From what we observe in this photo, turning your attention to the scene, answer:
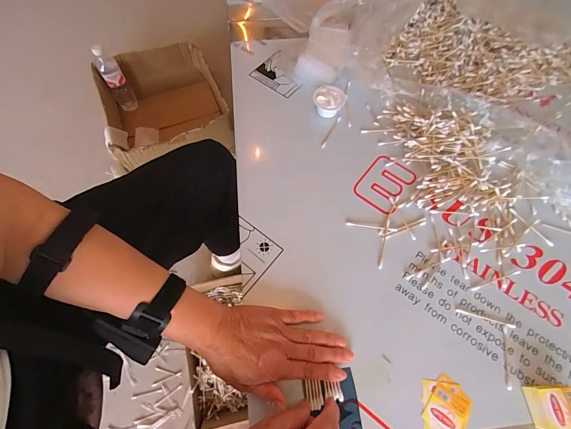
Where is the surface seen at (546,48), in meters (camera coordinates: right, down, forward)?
(0.473, -0.300, 0.551)

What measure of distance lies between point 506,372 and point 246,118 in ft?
1.664

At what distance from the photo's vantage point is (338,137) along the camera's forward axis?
504 mm

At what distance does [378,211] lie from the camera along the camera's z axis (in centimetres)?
44.7

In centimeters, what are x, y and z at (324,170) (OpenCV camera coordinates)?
(6.0, -6.9, 47.6)

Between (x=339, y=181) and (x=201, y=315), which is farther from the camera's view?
(x=339, y=181)

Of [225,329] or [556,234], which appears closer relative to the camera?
[225,329]

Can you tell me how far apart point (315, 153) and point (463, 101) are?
0.268m

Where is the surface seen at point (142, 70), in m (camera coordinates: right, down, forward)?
(-0.500, -0.503, 1.067)

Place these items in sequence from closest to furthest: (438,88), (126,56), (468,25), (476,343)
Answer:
(476,343)
(438,88)
(468,25)
(126,56)

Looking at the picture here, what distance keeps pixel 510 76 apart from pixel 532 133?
14.2 centimetres

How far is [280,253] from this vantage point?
0.418m

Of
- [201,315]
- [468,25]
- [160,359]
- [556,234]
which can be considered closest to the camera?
[201,315]

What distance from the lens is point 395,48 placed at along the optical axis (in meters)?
0.566

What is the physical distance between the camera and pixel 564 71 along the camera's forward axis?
1.820 feet

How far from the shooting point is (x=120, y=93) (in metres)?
1.045

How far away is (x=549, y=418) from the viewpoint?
32.2 cm

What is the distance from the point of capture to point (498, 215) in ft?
1.448

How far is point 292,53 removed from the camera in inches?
22.47

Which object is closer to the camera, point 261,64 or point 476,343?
point 476,343

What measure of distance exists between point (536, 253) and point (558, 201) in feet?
0.277

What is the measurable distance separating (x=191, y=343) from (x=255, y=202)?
0.214m

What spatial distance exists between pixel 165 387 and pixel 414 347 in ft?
2.071
